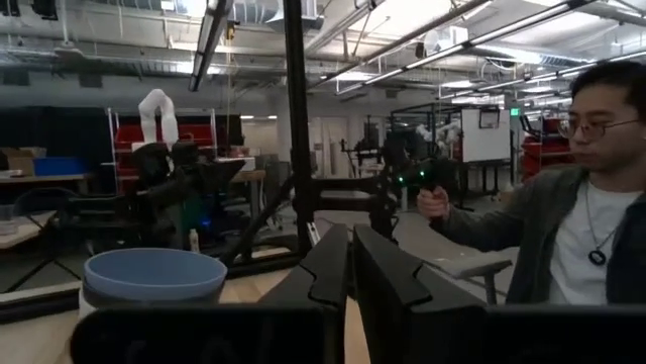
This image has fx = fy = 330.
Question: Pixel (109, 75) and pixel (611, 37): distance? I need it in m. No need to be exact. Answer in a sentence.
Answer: Measured in 3D, the distance from pixel (109, 75) to pixel (611, 37) is 7.2 m.

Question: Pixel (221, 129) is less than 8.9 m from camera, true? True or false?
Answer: True

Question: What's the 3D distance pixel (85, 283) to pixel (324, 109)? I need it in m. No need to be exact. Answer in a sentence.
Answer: Measured in 3D, the distance from pixel (85, 283) to pixel (324, 109) is 5.2 m.

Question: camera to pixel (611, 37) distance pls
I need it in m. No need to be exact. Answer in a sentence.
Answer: The estimated depth of pixel (611, 37) from the camera is 4.7 m.

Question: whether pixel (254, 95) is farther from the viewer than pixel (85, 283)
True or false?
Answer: True

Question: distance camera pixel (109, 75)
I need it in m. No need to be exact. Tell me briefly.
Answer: The camera is separated from pixel (109, 75) by 4.5 m.

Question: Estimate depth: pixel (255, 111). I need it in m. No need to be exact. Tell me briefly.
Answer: The image puts pixel (255, 111) at a depth of 5.1 m.

